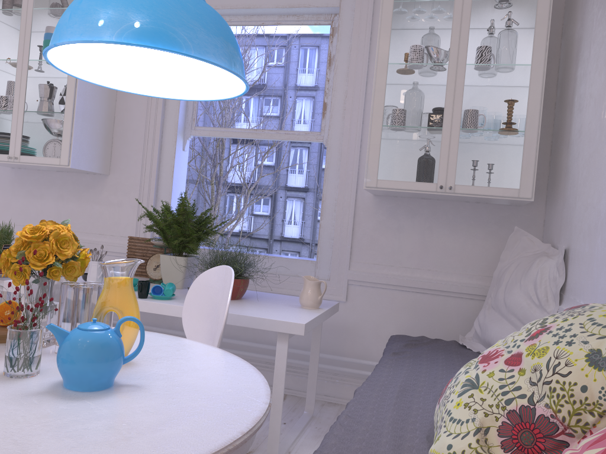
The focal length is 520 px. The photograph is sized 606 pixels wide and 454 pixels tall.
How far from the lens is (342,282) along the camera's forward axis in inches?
123

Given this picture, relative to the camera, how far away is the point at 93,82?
5.48 ft

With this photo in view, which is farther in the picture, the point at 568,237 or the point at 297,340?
the point at 297,340

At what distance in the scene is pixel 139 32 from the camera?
1.26m

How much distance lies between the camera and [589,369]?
940 mm

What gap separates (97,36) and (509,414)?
1.23 metres

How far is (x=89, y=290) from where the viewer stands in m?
1.34

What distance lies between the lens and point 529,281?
242cm

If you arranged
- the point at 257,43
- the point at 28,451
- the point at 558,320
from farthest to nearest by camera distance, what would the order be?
the point at 257,43 > the point at 558,320 > the point at 28,451

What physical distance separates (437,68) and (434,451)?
204 cm

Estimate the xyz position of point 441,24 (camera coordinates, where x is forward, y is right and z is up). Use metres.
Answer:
(2.63, 0.69, 1.02)

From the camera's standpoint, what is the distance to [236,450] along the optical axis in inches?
39.3

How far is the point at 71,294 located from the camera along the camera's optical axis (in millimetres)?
1367

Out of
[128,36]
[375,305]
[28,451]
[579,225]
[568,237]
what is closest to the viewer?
[28,451]

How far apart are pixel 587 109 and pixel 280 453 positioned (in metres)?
1.95

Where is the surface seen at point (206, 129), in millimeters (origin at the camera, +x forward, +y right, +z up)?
(3537, -652, 656)

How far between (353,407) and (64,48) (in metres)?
1.37

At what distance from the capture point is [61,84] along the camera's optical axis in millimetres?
3205

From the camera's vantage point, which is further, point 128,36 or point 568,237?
point 568,237

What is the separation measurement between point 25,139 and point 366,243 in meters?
2.20

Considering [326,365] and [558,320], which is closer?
[558,320]

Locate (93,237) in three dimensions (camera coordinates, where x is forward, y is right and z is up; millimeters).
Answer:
(3579, -1427, -71)

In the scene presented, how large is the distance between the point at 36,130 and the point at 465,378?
9.95 feet
